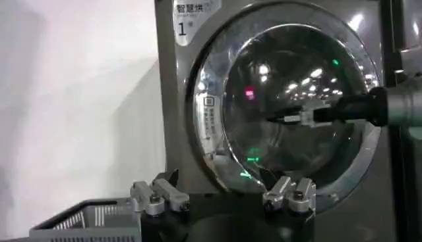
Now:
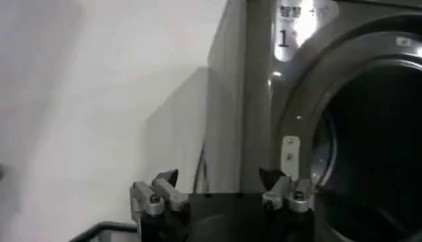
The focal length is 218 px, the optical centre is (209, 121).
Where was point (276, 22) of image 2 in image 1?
[175, 17]
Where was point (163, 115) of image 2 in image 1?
[131, 104]
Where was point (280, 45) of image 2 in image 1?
[180, 34]
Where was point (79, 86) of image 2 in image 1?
[50, 87]
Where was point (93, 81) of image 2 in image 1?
[62, 82]
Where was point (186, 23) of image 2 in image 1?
[141, 18]
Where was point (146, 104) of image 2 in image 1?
[114, 96]
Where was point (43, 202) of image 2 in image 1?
[33, 194]
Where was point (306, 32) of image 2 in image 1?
[199, 22]
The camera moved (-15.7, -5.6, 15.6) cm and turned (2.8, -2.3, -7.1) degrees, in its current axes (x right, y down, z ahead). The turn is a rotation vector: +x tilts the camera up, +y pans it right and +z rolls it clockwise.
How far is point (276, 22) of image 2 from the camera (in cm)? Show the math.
Same point in image 1: (175, 17)
Lens distortion: small
Without the rotation = (175, 17) rotated by (-2.8, 2.3, 7.1) degrees = (197, 27)
Shift in x = 197 - 276 = -79 px
Pixels from centre = 197 - 209 = -12 px
Depth = (focal length × move right - pixels from centre × move ahead) / shift = (218 × (-15.7) - (-12) × 15.6) / (-79) = (-3422.6 - (-187.2)) / (-79) = -3235.4 / (-79) = 41.0 cm
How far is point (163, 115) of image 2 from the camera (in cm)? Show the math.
Same point in image 1: (131, 104)
Lens distortion: small
Without the rotation = (131, 104) rotated by (-2.8, 2.3, 7.1) degrees = (143, 106)
Shift in x = 143 - 163 = -20 px
Pixels from centre = 143 - 209 = -66 px
Depth = (focal length × move right - pixels from centre × move ahead) / shift = (218 × (-15.7) - (-66) × 15.6) / (-20) = (-3422.6 - (-1029.6)) / (-20) = -2393 / (-20) = 119.7 cm
